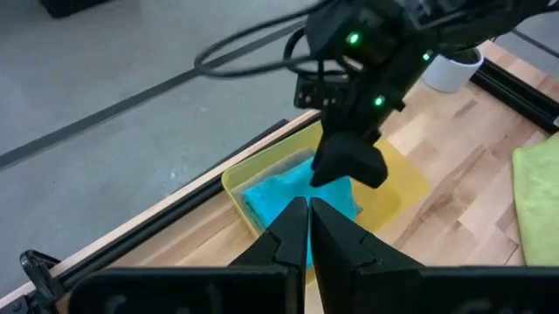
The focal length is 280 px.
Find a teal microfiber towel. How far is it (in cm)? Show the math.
Pixel: (268, 196)
Opposite edges: (242, 195), (350, 188)
Span in the image = √((350 − 242)² + (195 − 188)²) = 108 px
Physical span ≈ 16.0 cm
Depth = focal length × physical span ÷ span in the image = 280 × 16.0 ÷ 108 = 41.5 cm
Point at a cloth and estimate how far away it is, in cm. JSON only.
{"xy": [536, 158], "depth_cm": 52.5}
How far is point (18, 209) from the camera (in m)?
1.224
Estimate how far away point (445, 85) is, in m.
0.597
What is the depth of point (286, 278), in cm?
3.5
